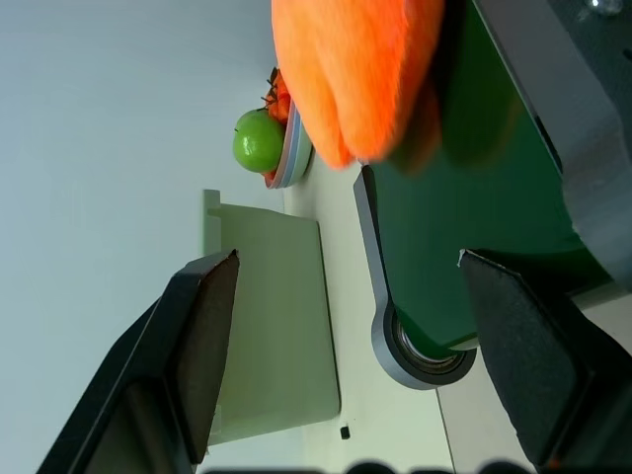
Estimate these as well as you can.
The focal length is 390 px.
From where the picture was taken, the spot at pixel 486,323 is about 8.8 cm away.
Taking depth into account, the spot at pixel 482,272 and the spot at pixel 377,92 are 5.4 cm apart.
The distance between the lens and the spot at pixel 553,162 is 7.6 cm.
